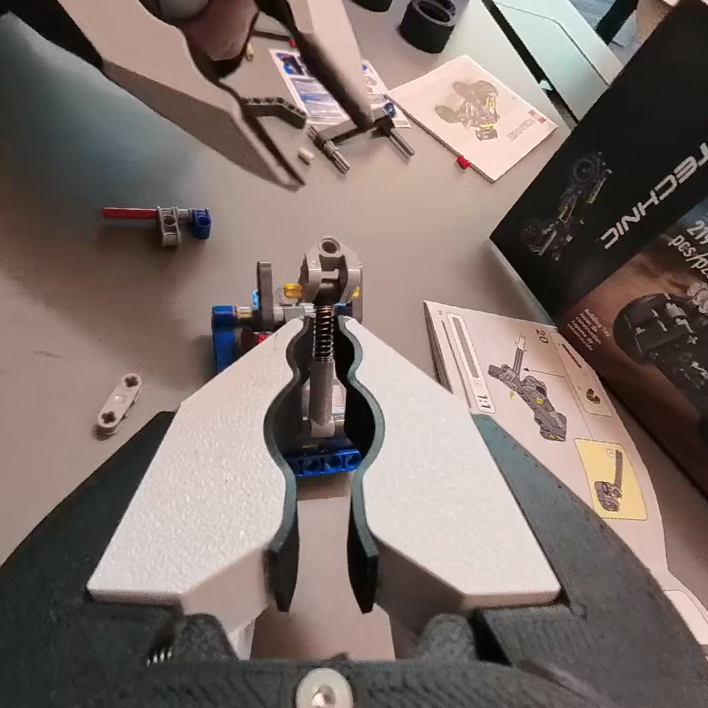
The spot at pixel x=89, y=433 and the spot at pixel x=481, y=382 differ in depth, and the closer of them is the spot at pixel x=89, y=433.
Of the spot at pixel x=376, y=65 and the spot at pixel x=250, y=571, the camera is farther from the spot at pixel x=376, y=65.
The estimated distance from the spot at pixel x=664, y=332 to the spot at pixel x=481, y=382 is 3.7 inches.
The range from the camera to the spot at pixel x=684, y=629 is 2.5 inches.
Measured in 3D, the distance from the spot at pixel x=684, y=629 to the spot at pixel x=250, y=571 is 2.2 inches.
